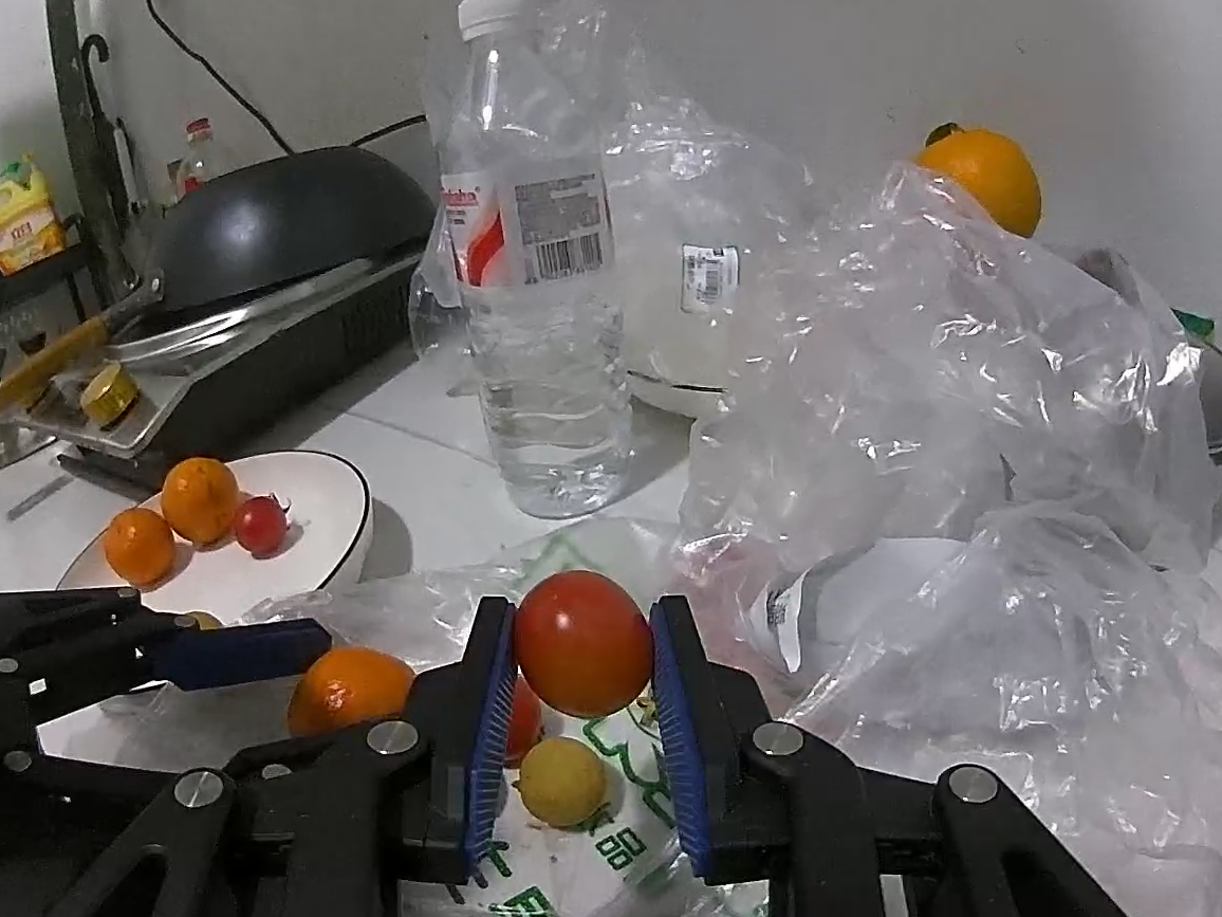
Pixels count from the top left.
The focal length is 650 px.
Operator: To put the orange at pixel (199, 493) at the image centre by turning the camera, should the camera turn left or right?
Robot: left
Operator: If the image were flipped top-to-bottom, would the orange at pixel (199, 493) lie to the left or right of the red tomato at pixel (580, 637)?
Robot: left
Operator: If the orange at pixel (199, 493) gets picked up only if it is not closer to the camera than the red tomato at pixel (580, 637), does the orange at pixel (199, 493) get picked up?
Robot: yes
Operator: A laser rangefinder at the camera fires one pulse that strikes both the red tomato at pixel (580, 637) and the orange at pixel (199, 493). Does the reflection off the red tomato at pixel (580, 637) come back earlier?
Robot: yes
Operator: In a left-right mirrored copy of this photo, which side shows the white plate at pixel (328, 493), right or left?
Robot: right
